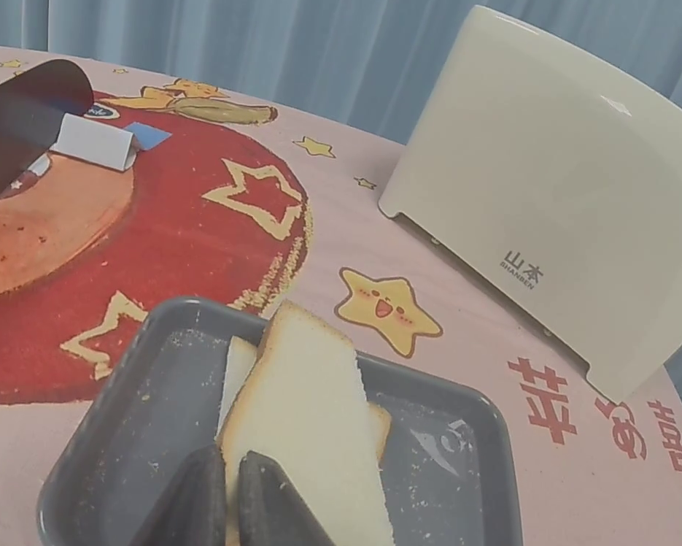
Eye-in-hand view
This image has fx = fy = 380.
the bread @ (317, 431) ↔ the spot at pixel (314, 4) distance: 904 millimetres.
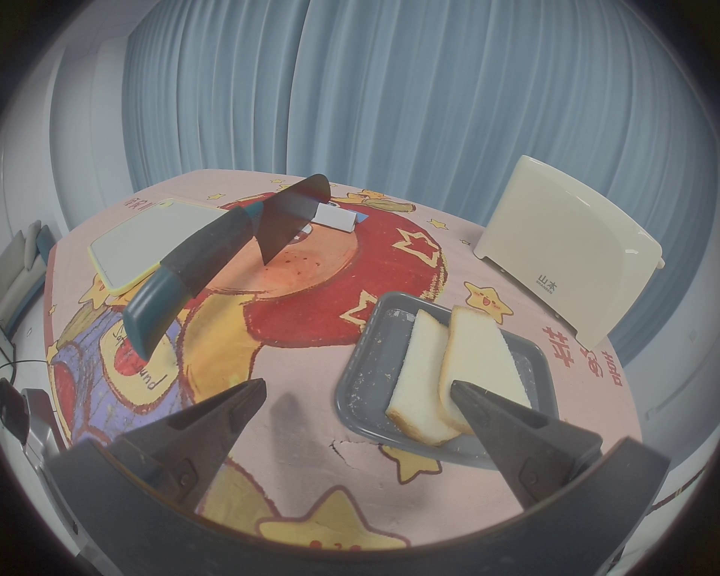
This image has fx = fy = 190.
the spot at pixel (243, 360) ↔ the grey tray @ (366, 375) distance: 77 millimetres.
